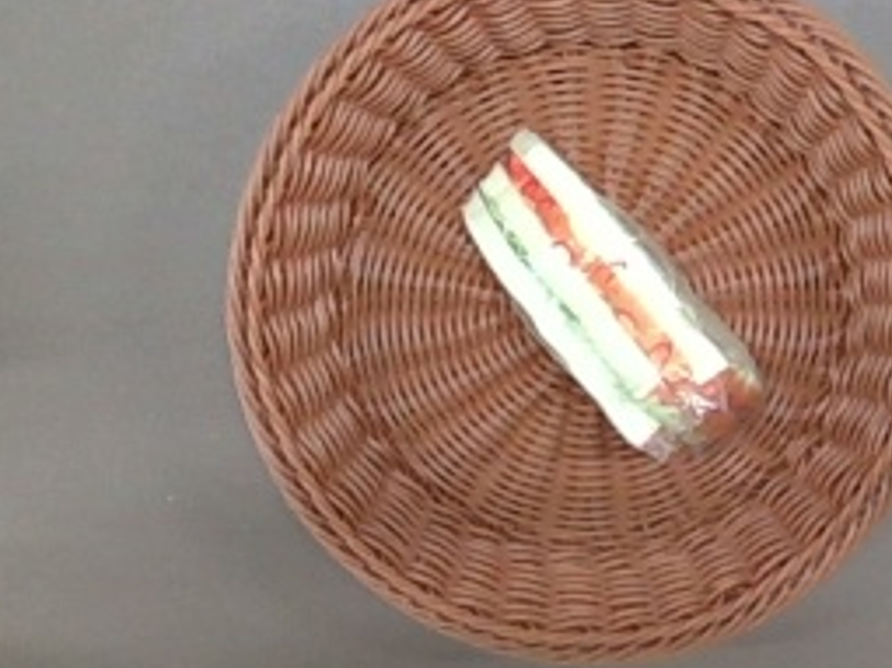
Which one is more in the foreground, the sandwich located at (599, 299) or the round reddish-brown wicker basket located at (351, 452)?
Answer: The sandwich
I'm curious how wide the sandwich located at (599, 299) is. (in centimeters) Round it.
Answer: About 5 centimeters
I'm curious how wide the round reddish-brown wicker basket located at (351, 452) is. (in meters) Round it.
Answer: About 0.29 meters
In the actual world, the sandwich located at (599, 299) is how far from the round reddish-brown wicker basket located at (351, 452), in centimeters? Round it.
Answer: About 15 centimeters
